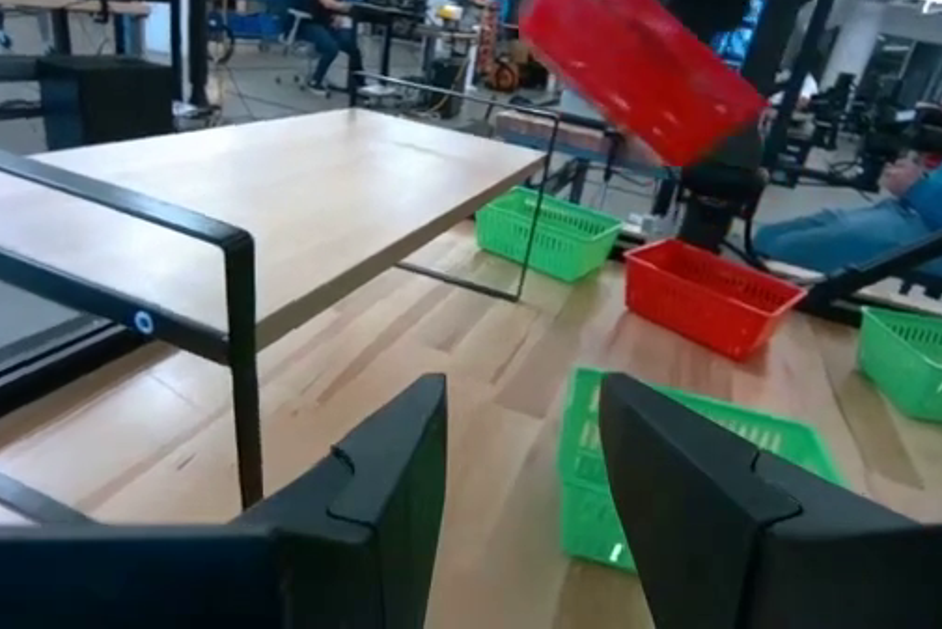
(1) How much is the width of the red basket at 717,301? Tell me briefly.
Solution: Something like 144 mm.
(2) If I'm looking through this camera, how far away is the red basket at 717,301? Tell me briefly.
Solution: Its depth is about 548 mm.
